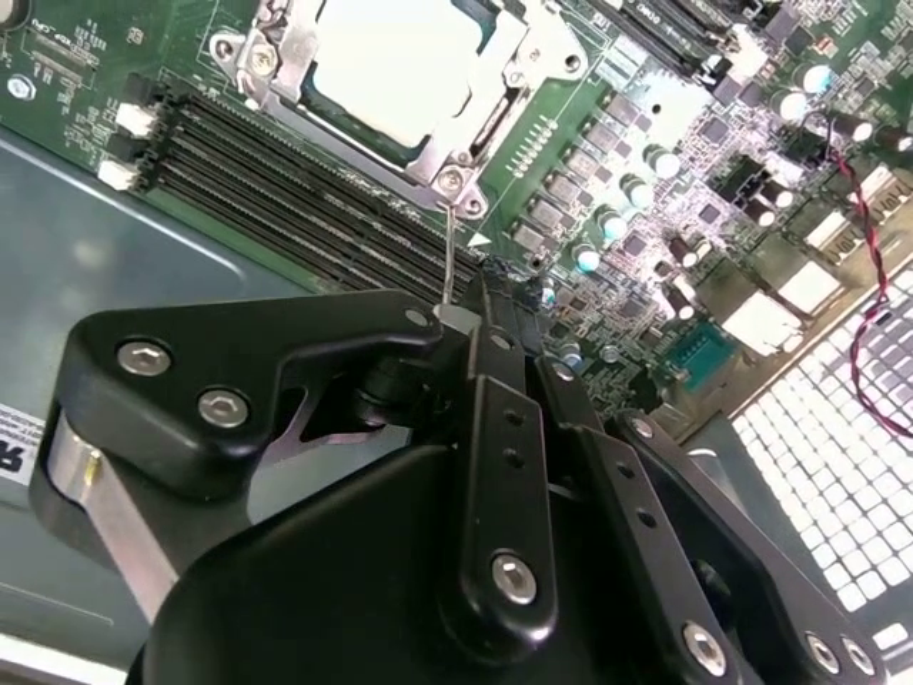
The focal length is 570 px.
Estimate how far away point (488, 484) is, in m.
0.074
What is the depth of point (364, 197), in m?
0.200
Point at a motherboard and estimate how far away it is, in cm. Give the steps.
Location: (629, 150)
Edges: (154, 206), (900, 206)
Size in pixels = 900 - 154 = 746 px
Real size ≈ 25.4 cm
Distance from the camera = focal length * real size / size in pixels = 570 * 25.4 / 746 = 19.4 cm
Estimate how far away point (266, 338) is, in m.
0.086
